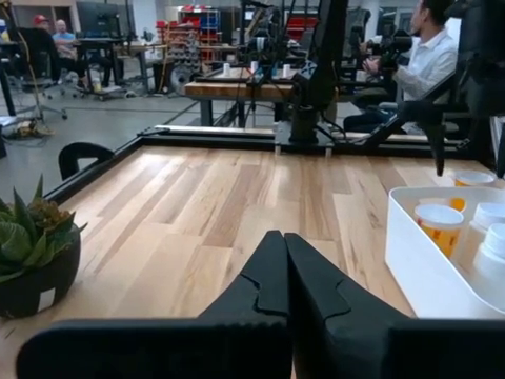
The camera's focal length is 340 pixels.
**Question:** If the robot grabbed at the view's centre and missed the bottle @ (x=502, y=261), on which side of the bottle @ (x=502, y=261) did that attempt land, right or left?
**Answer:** left

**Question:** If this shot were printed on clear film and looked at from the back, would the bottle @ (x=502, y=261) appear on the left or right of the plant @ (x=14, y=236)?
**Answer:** left

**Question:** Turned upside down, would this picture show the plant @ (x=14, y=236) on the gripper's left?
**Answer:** no

